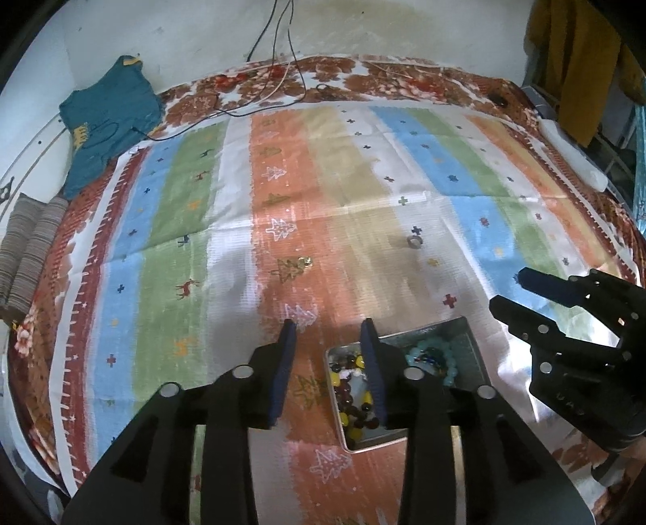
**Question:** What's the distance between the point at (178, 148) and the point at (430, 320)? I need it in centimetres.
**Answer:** 62.9 cm

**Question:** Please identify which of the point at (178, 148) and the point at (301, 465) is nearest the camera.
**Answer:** the point at (301, 465)

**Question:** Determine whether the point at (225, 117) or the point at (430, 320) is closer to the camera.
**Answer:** the point at (430, 320)

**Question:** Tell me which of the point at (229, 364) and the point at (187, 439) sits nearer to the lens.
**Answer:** the point at (187, 439)

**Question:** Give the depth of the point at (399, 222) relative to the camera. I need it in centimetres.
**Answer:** 34.9 cm

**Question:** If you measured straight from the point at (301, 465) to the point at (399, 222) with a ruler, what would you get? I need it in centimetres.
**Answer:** 33.1 cm

